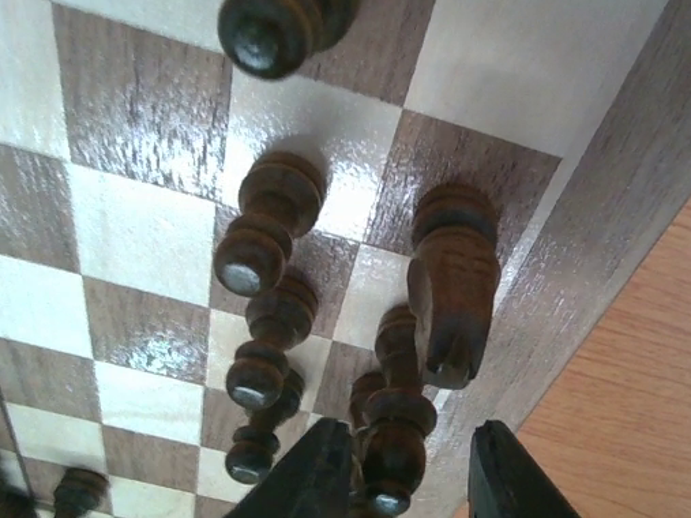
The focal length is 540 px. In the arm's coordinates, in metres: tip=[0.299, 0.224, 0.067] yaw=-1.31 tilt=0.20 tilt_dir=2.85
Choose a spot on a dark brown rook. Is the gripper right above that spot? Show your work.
Dark brown rook: pixel (295, 7)
Going straight down, the gripper lands at: (416, 438)
Gap right in the image ≈ -0.013 m
Gap up in the image ≈ 0.070 m
Image right, in the arm's axes = (cos(yaw), sin(yaw)) = (cos(-1.31), sin(-1.31)) = (0.258, -0.966)
Image up, in the arm's axes = (-sin(yaw), cos(yaw)) = (0.966, 0.258)
Move = gap right × image right + gap up × image up = -0.013 × (0.258, -0.966) + 0.070 × (0.966, 0.258) = (0.064, 0.031) m
Target = tip + move = (0.299, 0.224) + (0.064, 0.031) = (0.363, 0.255) m
Distance to move = √(0.064² + 0.031²) = 0.071 m
Lined up (within 0.02 m)? 0.071 ≥ 0.02, so no
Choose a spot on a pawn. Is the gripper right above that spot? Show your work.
Pawn: pixel (282, 187)
Going straight down, the gripper lands at: (416, 438)
Gap right in the image ≈ -0.025 m
Gap up in the image ≈ 0.037 m
Image right, in the arm's axes = (cos(yaw), sin(yaw)) = (cos(-1.31), sin(-1.31)) = (0.258, -0.966)
Image up, in the arm's axes = (-sin(yaw), cos(yaw)) = (0.966, 0.258)
Move = gap right × image right + gap up × image up = -0.025 × (0.258, -0.966) + 0.037 × (0.966, 0.258) = (0.029, 0.034) m
Target = tip + move = (0.299, 0.224) + (0.029, 0.034) = (0.328, 0.258) m
Distance to move = √(0.029² + 0.034²) = 0.045 m
Lined up (within 0.02 m)? 0.045 ≥ 0.02, so no
